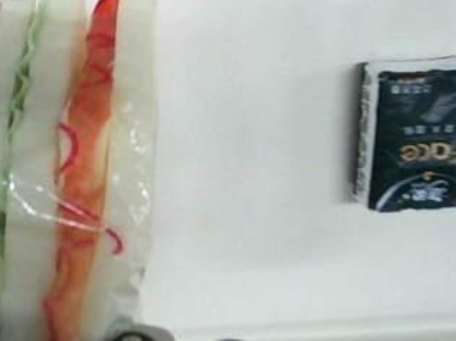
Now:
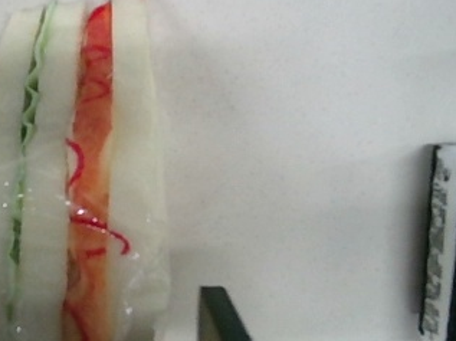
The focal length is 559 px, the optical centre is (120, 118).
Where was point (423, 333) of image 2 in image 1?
[356, 193]
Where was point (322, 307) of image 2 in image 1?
[288, 178]
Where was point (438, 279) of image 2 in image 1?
[364, 153]
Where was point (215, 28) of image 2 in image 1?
out of view
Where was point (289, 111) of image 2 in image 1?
[266, 40]
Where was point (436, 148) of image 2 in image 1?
[364, 64]
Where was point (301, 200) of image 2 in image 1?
[274, 103]
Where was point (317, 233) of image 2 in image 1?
[284, 126]
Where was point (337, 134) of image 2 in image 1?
[298, 56]
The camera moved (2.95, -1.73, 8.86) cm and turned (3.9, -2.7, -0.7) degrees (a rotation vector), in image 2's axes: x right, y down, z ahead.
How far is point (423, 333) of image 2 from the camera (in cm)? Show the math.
Same point in image 1: (356, 193)
Lens distortion: small
Corrected for the turn = (356, 193) rotated by (-3.9, 2.7, 0.7) degrees = (390, 237)
Parallax in y = 237 - 333 = -96 px
Pixels from centre = 237 - 118 = 119 px
Depth = (focal length * move down - pixels from centre * move ahead) / parallax = (559 * (-1.73) - 119 * 8.86) / (-96) = (-967.07 - 1054.34) / (-96) = -2021.41 / (-96) = 21.1 cm
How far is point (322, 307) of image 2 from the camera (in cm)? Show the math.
Same point in image 1: (288, 178)
Lens distortion: small
Corrected for the turn = (288, 178) rotated by (-3.9, 2.7, 0.7) degrees = (318, 220)
Parallax in y = 220 - 307 = -87 px
Pixels from centre = 220 - 118 = 102 px
Depth = (focal length * move down - pixels from centre * move ahead) / parallax = (559 * (-1.73) - 102 * 8.86) / (-87) = (-967.07 - 903.72) / (-87) = -1870.79 / (-87) = 21.5 cm
